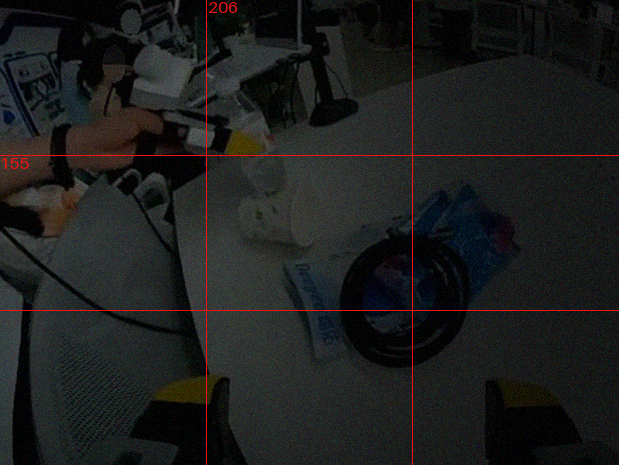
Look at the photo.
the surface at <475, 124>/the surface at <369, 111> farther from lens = the surface at <369, 111>
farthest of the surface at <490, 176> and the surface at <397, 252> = the surface at <490, 176>
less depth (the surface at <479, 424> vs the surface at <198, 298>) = the surface at <479, 424>
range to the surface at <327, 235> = 347mm
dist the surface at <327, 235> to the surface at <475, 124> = 340mm
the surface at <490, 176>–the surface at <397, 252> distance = 215mm
